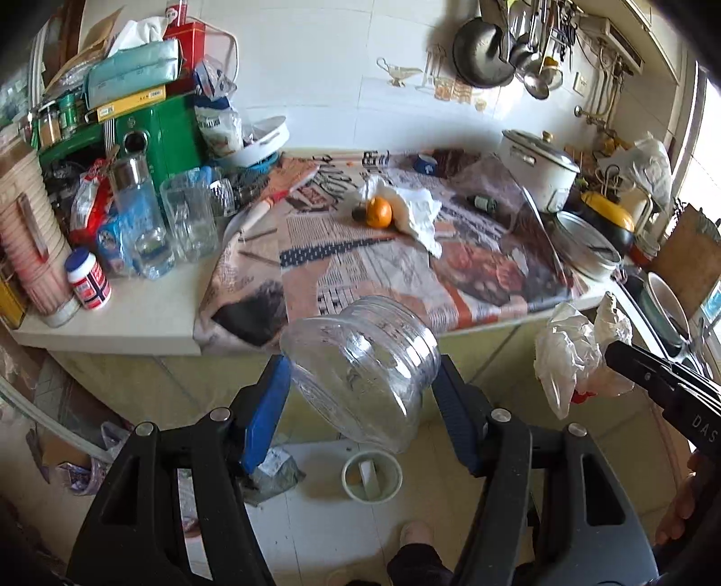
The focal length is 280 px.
is the crumpled tissue at pixel 419,216 nearer to camera compared to the newspaper-covered tabletop at pixel 473,288
Yes or no?
no
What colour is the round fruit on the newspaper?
Orange
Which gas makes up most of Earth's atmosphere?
Nitrogen
Estimate the camera's range to the point at 218,399.
approximately 0.461 m
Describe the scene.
A gripper holds a clear jar in front of a cluttered kitchen counter partly covered with newspaper. Glasses, a bottle and stacked items sit on the left, while pots and bowls are on the right. Pans and utensils hang on the tiled wall above.
Which is farther away in this picture, the point at 234,110 or the point at 444,154?
the point at 444,154
The crumpled tissue at pixel 419,216 to the newspaper-covered tabletop at pixel 473,288, how far?
approximately 0.164 m
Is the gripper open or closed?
The gripper is partly open, with its jaws closed around a clear jar.
